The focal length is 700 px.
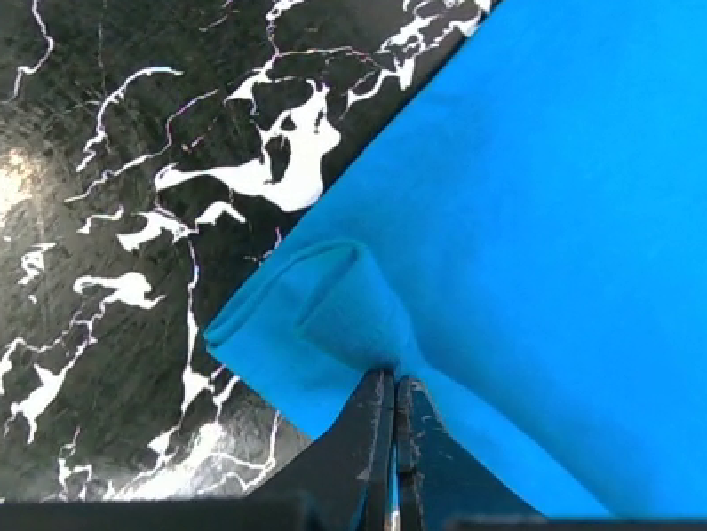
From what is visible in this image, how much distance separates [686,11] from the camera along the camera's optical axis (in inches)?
9.69

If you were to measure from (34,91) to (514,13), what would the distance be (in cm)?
14.7

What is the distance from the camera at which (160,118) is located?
0.675 feet

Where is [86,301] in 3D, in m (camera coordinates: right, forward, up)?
(-0.076, 0.204, -0.010)

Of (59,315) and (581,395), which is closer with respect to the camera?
(59,315)

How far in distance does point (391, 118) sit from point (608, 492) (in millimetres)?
159

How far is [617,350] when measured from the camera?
0.247 m

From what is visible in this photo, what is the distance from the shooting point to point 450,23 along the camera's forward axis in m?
0.226

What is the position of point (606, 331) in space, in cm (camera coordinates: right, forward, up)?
(9.3, 24.6, -2.4)

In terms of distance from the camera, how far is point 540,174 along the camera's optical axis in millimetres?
235

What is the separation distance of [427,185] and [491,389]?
7.3 cm

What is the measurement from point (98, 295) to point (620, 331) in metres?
0.178

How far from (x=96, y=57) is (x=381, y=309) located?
0.348 feet

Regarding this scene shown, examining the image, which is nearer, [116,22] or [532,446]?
[116,22]

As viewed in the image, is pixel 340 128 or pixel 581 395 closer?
pixel 340 128

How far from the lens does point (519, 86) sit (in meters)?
0.231

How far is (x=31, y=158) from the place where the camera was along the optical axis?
7.78 inches

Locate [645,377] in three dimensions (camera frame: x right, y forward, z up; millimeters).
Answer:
(111, 252, -42)

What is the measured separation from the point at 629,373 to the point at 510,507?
0.632 feet

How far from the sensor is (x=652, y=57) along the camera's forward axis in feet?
0.799

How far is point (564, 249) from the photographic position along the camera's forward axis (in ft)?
0.784

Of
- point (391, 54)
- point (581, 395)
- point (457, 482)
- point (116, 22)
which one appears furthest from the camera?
point (581, 395)

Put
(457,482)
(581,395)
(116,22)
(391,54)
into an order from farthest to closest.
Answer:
(581,395) → (391,54) → (116,22) → (457,482)
